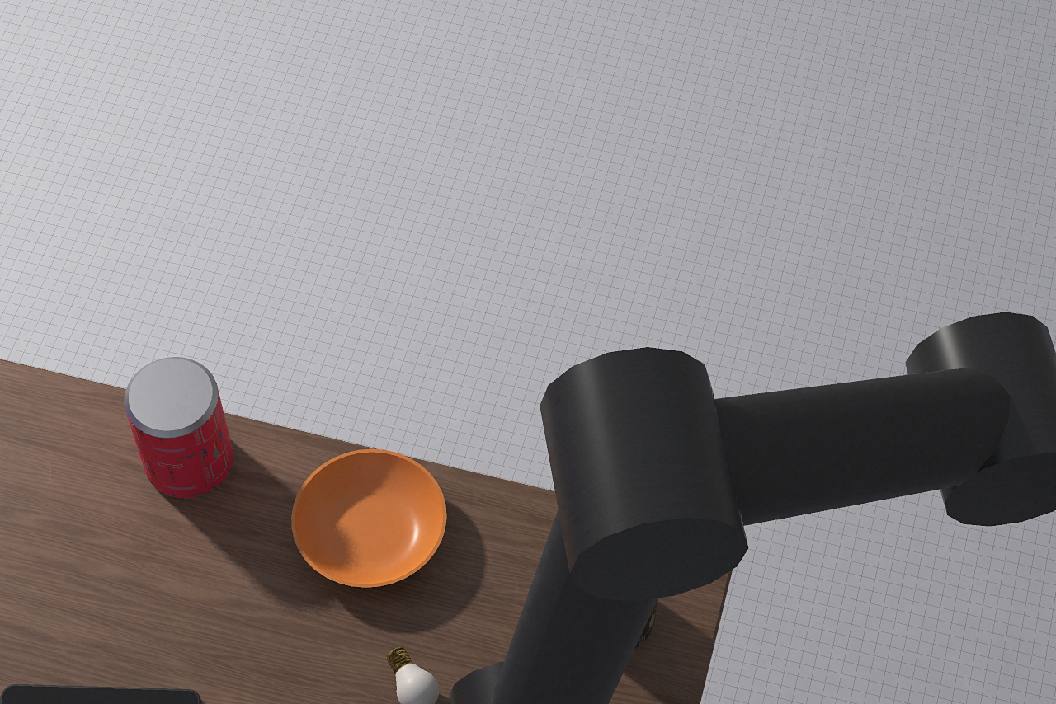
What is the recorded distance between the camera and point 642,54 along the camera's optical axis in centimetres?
304.8

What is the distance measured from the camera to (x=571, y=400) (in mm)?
1177

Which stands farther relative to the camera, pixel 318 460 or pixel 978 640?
pixel 978 640

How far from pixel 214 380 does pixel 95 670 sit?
0.25m

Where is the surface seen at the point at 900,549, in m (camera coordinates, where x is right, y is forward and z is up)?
(0.462, 2.635, -0.245)

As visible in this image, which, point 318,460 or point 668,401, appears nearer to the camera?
point 668,401

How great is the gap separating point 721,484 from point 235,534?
2.217ft

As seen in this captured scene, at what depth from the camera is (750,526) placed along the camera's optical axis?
2652 millimetres

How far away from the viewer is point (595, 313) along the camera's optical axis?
9.242ft

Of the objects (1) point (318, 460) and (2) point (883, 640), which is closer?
(1) point (318, 460)

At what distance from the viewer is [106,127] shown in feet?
9.77

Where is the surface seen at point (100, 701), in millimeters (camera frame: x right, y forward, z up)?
(-331, 1644, -271)

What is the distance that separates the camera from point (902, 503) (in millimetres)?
2669

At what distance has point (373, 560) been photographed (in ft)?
5.62

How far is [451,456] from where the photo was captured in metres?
2.70

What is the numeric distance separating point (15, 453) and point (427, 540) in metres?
0.36

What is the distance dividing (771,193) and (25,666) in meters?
1.52
